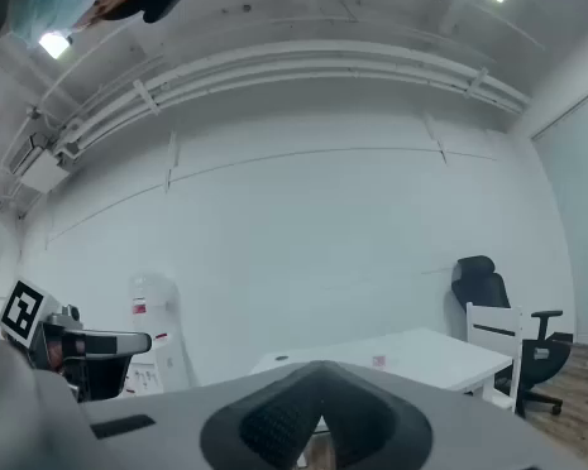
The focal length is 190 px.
[request] I want to know how far point (238, 296) is from the camera.
[reply] It's about 1.27 m away.
[request] camera to point (249, 431) longer than camera to point (462, 149)?
[reply] No
[request] farther from camera: point (352, 204) than point (244, 144)?
[reply] No
[request] Say which is more distant from the camera: point (369, 346) or point (220, 295).
[reply] Point (220, 295) is farther.
[request] Could you tell me how far apart point (238, 296) and point (220, 295) really are?
[reply] About 0.14 m, straight-line.
[request] dist point (369, 346) to point (244, 144)?
[reply] 1.75 m or so.
